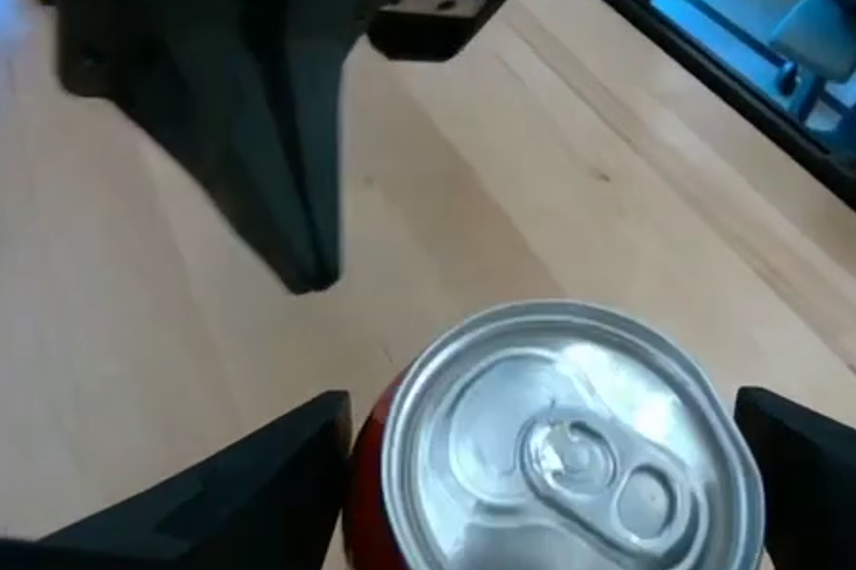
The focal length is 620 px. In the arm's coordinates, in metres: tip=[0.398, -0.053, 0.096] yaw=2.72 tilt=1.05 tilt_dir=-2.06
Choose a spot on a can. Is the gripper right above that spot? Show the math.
Can: at (554, 513)
Where the gripper would land: (526, 416)
Gap right in the image ≈ 0.000 m
Gap up in the image ≈ -0.024 m
Image right, in the arm's axes = (cos(yaw), sin(yaw)) = (cos(2.72), sin(2.72)) = (-0.912, 0.409)
Image up, in the arm's axes = (-sin(yaw), cos(yaw)) = (-0.409, -0.912)
Move = gap right × image right + gap up × image up = 0.000 × (-0.912, 0.409) + (-0.024) × (-0.409, -0.912) = (0.010, 0.022) m
New position = tip + move = (0.398, -0.053) + (0.010, 0.022) = (0.408, -0.031) m
Length of the move = √(0.010² + 0.022²) = 0.024 m
Lined up (within 0.02 m)? 0.024 ≥ 0.02, so no
